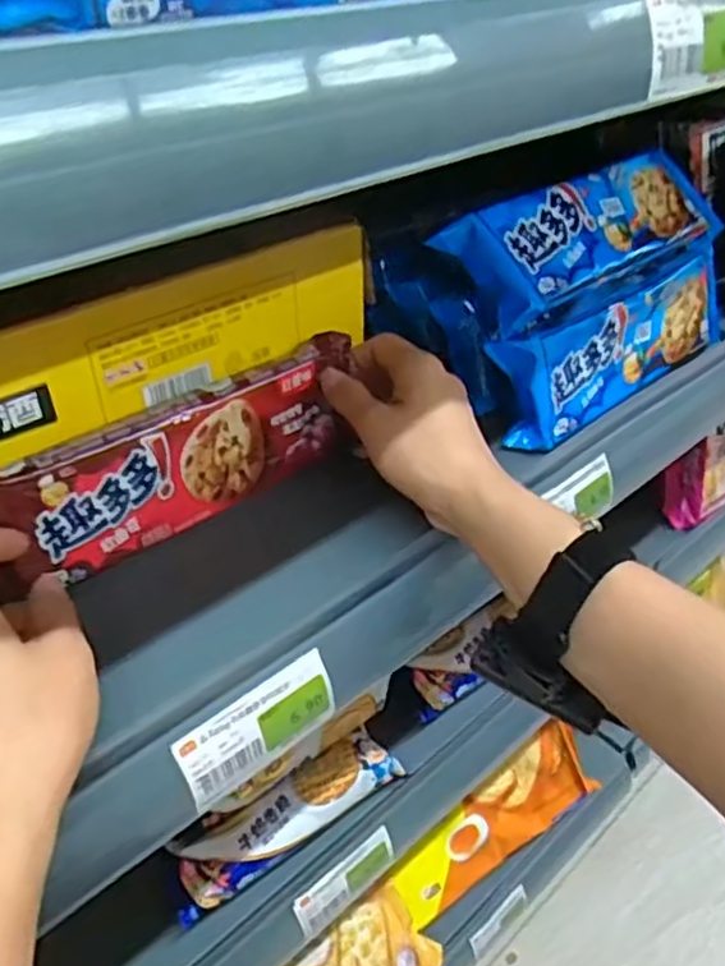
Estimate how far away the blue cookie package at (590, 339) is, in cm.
54.1
